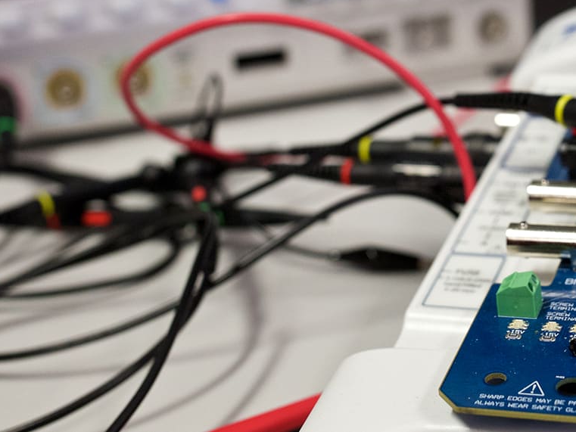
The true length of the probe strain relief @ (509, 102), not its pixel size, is 3 cm.
